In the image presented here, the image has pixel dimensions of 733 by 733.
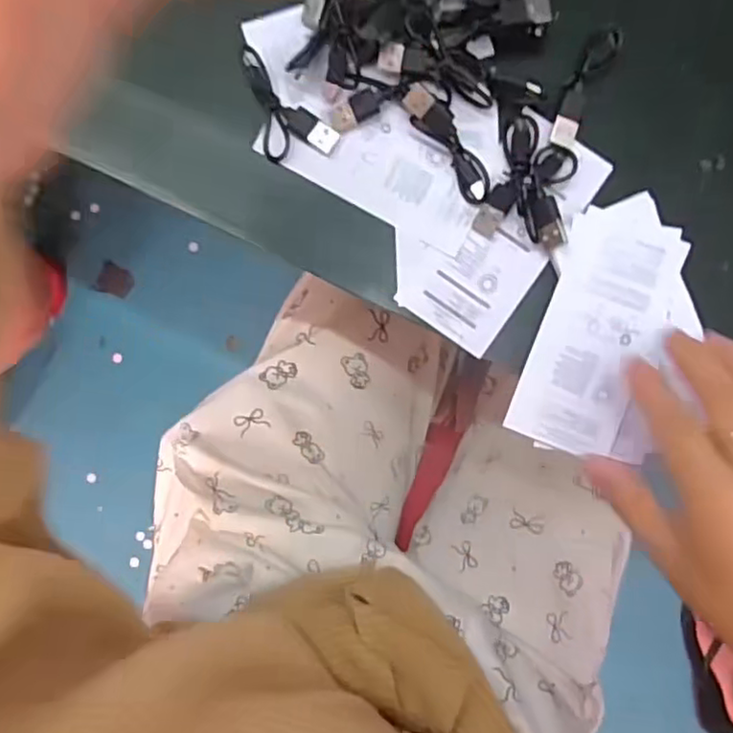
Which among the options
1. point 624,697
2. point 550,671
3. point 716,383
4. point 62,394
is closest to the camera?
point 716,383

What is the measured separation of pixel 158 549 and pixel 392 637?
0.725 ft

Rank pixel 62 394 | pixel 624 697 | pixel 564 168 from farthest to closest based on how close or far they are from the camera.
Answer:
1. pixel 62 394
2. pixel 624 697
3. pixel 564 168

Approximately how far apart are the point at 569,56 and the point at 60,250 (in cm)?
98.8

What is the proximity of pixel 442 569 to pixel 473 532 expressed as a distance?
0.124 feet

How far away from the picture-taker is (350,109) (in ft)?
1.14

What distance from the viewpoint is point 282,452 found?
460 millimetres

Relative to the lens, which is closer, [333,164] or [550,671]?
[333,164]

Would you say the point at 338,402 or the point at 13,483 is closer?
the point at 13,483

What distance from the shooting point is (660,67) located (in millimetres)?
350

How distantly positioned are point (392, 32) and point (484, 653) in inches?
14.34

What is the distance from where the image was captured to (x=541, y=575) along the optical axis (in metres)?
0.45

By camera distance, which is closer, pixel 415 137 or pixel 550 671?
pixel 415 137

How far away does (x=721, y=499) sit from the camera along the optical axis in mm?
255

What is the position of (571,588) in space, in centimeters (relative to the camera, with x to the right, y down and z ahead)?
(14.7, 16.0, 44.7)

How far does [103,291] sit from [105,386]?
0.16 metres

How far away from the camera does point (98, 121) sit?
355mm

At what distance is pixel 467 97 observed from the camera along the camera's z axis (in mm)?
347

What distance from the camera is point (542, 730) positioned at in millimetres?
397

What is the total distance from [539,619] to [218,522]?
0.24 metres

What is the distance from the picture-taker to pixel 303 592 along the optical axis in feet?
1.29

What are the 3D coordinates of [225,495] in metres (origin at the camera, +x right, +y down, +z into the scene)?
(-0.099, 0.094, 0.462)

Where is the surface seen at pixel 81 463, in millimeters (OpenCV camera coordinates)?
(-474, 167, 1101)
